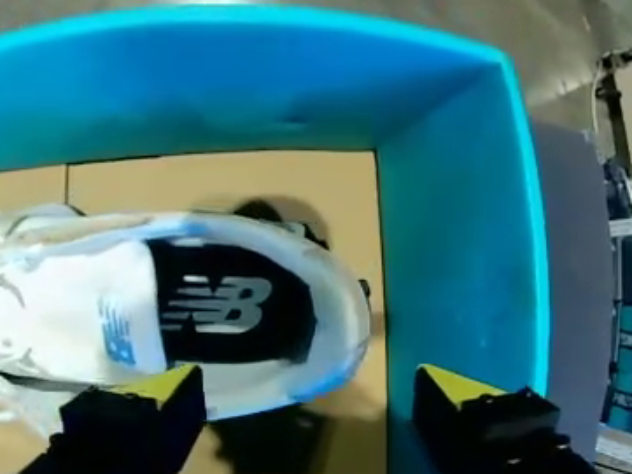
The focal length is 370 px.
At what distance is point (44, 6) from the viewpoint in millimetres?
859

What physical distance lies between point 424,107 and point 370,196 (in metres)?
0.085

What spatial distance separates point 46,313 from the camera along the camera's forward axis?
0.120 m

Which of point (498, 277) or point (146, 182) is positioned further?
point (146, 182)

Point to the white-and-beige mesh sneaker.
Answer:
(42, 313)

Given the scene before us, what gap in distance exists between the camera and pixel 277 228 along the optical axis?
14.2 cm

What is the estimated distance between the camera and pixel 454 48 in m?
0.120

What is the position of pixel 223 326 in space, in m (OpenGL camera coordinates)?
(-0.047, -0.045, -0.178)

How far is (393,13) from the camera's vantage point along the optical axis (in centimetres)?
121.7

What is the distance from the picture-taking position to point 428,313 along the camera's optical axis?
19.7cm

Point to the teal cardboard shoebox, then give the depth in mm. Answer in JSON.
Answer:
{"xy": [452, 207], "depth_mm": 172}

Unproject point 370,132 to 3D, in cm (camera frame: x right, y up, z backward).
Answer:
(3.3, 6.3, -21.3)

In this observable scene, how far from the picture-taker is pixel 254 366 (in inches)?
6.26

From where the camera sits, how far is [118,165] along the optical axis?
0.208 meters

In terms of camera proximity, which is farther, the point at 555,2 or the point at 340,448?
the point at 555,2

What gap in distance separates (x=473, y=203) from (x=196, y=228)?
0.388ft

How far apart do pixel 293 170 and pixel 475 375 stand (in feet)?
0.536

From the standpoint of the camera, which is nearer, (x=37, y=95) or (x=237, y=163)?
(x=37, y=95)

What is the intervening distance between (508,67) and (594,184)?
322 mm
